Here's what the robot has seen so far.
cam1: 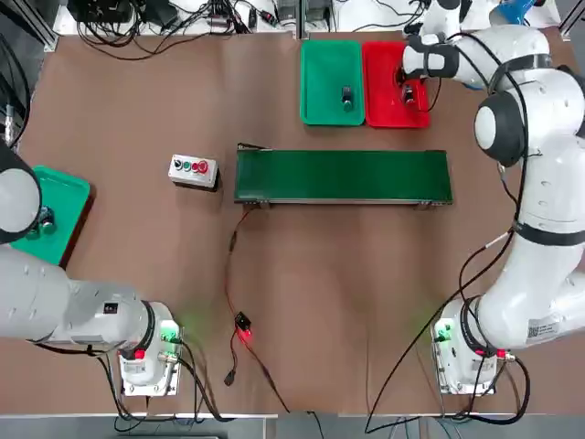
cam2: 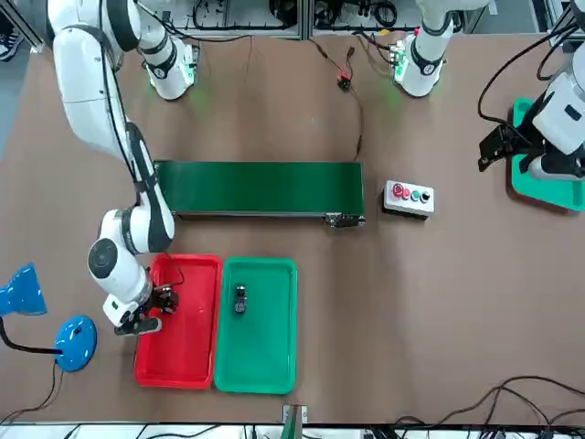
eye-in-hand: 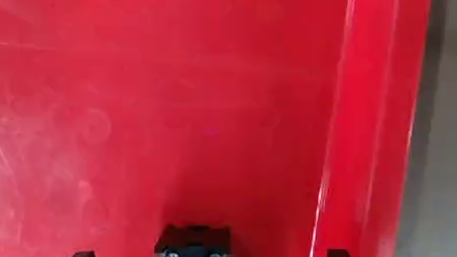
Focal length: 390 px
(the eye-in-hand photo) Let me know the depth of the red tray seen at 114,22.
17.9 cm.
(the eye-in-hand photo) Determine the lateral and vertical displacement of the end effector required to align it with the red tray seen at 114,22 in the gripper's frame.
Left by 4.8 cm / up by 9.4 cm.
